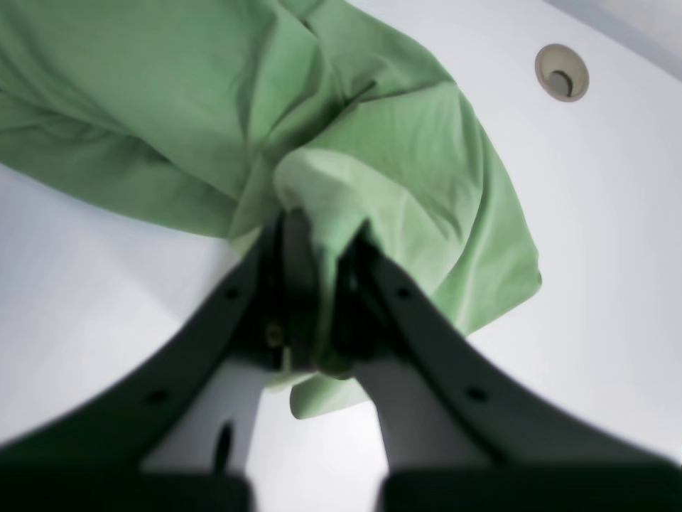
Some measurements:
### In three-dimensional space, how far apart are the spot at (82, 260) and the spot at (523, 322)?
38.1 centimetres

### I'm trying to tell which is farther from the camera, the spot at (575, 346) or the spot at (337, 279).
the spot at (575, 346)

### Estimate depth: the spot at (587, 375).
39.0 centimetres

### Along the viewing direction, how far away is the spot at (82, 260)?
27.7 centimetres

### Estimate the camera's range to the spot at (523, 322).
37.7 centimetres

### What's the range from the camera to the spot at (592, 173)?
42.7 centimetres

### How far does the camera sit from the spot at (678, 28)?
47.8 centimetres

